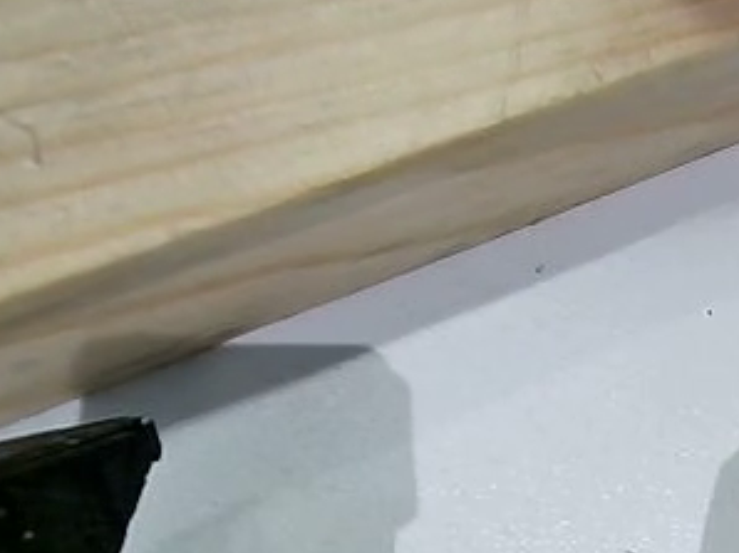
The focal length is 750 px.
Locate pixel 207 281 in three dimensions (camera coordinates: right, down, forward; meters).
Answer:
(-0.023, 0.001, 0.115)

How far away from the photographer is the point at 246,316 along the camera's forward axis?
0.419 ft

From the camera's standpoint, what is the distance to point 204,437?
126 mm

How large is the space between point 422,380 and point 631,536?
0.043m

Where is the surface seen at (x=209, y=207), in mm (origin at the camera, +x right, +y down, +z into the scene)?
(-20, -8, 106)

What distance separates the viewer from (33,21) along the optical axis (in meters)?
0.121

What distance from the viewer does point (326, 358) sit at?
5.15 inches

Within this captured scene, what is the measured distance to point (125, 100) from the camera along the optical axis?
11.5 centimetres

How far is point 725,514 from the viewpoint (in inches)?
4.40

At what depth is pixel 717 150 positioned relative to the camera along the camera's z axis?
0.478 feet

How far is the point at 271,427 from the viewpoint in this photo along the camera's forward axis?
0.413 feet

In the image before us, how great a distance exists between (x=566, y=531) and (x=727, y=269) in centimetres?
5.9

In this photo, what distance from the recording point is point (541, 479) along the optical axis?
11.8 centimetres

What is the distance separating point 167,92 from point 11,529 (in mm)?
62

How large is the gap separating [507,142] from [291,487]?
2.51 inches

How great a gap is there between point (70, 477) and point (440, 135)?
6.4 cm

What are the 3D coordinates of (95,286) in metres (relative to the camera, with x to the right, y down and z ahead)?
(-0.035, 0.002, 0.106)

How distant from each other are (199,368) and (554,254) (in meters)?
0.065
